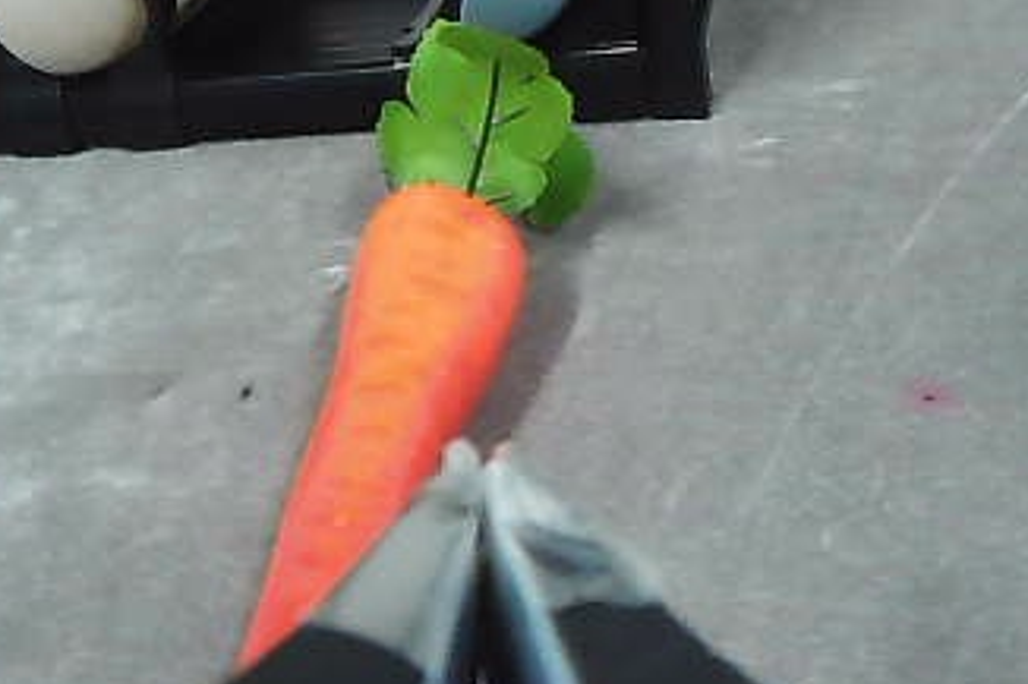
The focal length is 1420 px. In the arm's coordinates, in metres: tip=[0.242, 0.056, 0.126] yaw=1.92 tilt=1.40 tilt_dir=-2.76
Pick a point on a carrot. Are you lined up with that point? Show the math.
Carrot: at (408, 370)
Spot straight below the gripper: below the picture
Offset right in the picture ≈ -0.030 m
Offset up in the picture ≈ 0.134 m
Picture right, in the arm's axes = (cos(yaw), sin(yaw)) = (cos(1.92), sin(1.92)) = (-0.342, 0.940)
Picture up, in the arm's axes = (-sin(yaw), cos(yaw)) = (-0.940, -0.342)
Move = offset right * picture right + offset up * picture up = -0.030 * (-0.342, 0.940) + 0.134 * (-0.940, -0.342) = (-0.116, -0.074) m
Goal = tip + move = (0.242, 0.056) + (-0.116, -0.074) = (0.126, -0.018) m
Distance to move = sqrt((-0.116)^2 + (-0.074)^2) = 0.138 m
Lined up (within 0.02 m)? 0.138 >= 0.02, so no
